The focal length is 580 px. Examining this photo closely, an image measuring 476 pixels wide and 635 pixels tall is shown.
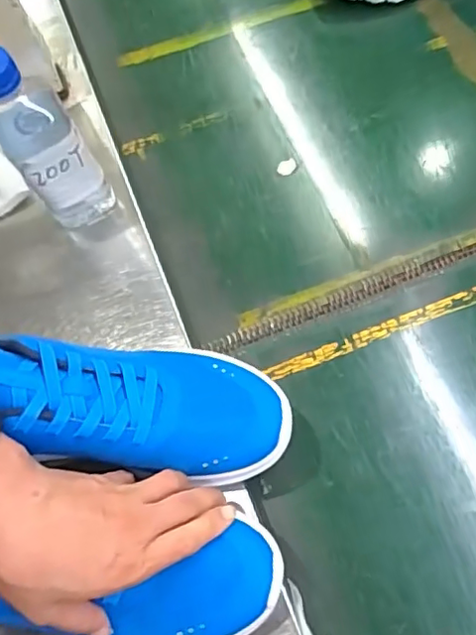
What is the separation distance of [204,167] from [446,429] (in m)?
0.334

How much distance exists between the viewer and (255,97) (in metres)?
0.605

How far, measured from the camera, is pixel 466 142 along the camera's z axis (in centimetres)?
54.0

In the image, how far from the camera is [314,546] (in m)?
0.429

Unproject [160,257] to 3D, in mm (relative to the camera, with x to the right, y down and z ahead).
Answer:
(-68, -54, 529)

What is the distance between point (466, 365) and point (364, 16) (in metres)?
0.415

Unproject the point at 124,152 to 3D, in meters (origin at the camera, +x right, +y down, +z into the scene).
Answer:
(-0.112, -0.166, 0.597)

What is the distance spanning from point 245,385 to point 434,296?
0.195 metres

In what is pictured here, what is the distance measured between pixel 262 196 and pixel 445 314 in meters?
0.205

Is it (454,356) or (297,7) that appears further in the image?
(297,7)

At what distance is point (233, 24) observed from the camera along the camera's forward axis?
644 millimetres

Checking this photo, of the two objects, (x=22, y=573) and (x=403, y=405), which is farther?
(x=403, y=405)

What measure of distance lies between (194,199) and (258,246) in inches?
3.08

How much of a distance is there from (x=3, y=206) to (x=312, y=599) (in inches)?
16.60

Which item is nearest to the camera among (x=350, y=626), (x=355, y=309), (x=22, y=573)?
(x=22, y=573)

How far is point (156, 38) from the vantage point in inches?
25.76

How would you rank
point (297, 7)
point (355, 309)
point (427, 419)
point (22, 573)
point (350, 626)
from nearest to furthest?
point (22, 573), point (350, 626), point (427, 419), point (355, 309), point (297, 7)

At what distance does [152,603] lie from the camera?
35.1 centimetres

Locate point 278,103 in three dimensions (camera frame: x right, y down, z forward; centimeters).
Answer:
(4.3, -22.1, 59.6)

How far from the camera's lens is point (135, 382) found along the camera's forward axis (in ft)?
1.283

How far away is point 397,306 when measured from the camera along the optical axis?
19.26 inches

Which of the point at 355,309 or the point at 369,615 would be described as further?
the point at 355,309

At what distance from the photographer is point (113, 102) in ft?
2.034
